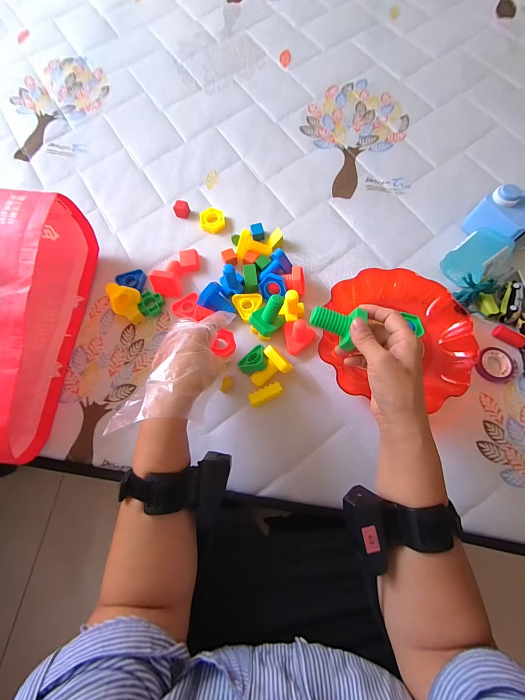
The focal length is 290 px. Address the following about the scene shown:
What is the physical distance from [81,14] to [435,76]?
798 millimetres

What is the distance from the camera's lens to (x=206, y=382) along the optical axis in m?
0.318

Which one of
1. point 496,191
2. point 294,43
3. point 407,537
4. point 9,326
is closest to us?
point 407,537

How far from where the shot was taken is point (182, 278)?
0.477 meters

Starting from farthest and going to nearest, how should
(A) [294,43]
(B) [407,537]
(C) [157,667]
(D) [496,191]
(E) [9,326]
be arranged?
(A) [294,43]
(D) [496,191]
(E) [9,326]
(B) [407,537]
(C) [157,667]

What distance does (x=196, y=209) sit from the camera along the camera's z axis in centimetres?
52.7

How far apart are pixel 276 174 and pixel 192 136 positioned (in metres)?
0.188

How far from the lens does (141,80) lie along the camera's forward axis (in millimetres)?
609

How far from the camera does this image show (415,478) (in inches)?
10.15

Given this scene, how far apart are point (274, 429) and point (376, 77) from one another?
725 millimetres

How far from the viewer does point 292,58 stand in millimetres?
620

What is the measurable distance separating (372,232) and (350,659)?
21.34 inches

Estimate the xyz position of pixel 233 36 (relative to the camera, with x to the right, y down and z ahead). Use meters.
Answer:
(-0.064, -0.686, 0.643)

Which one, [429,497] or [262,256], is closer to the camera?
[429,497]

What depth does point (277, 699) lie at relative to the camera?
0.216 m

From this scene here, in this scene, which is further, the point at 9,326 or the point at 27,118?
the point at 27,118

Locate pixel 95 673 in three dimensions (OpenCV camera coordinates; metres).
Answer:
(-0.111, 0.215, 0.196)

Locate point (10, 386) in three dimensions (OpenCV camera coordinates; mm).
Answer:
(-290, 42, 338)

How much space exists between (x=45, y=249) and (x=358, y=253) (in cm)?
50.6

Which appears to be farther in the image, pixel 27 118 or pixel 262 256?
pixel 27 118

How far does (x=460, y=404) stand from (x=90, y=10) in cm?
111.8

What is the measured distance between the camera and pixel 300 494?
0.385 m

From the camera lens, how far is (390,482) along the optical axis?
281 millimetres
